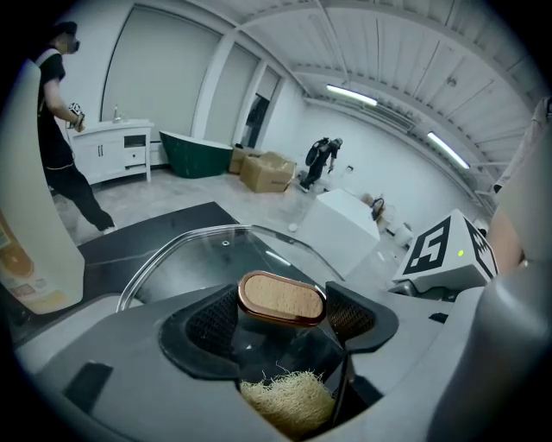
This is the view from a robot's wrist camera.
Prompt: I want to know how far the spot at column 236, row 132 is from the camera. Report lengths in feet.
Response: 8.8 feet

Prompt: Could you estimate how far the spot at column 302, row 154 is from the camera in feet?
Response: 14.4 feet

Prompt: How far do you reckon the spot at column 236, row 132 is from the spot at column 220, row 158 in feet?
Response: 4.0 feet

